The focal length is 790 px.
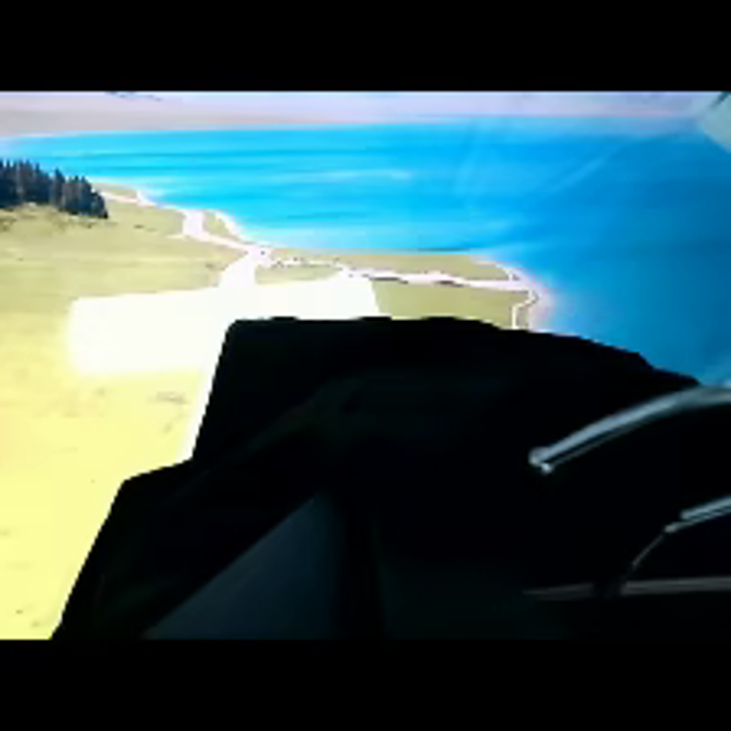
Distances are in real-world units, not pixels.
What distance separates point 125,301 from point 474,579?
510mm

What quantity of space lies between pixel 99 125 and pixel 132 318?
16.4 cm

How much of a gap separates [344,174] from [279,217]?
0.260 feet

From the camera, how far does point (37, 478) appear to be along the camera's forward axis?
0.532 m

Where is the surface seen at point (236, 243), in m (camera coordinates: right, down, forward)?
(-0.085, -0.110, 0.639)

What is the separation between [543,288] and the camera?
73.3 cm

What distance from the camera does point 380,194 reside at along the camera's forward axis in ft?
2.304

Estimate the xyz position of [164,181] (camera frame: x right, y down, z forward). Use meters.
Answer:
(-0.142, -0.159, 0.633)

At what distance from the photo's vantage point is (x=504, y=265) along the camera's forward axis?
72.6 centimetres

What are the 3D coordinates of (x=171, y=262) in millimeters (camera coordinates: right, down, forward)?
(-133, -91, 614)

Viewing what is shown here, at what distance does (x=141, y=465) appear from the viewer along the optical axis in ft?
1.831

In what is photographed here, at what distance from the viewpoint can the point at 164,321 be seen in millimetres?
598

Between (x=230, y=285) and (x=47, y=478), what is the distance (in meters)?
0.202

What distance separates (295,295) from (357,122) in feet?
0.622

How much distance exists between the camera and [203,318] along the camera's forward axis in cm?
60.9

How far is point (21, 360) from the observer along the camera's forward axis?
1.818 feet

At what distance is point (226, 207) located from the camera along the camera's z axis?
2.117 ft

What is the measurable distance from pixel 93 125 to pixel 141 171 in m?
0.052
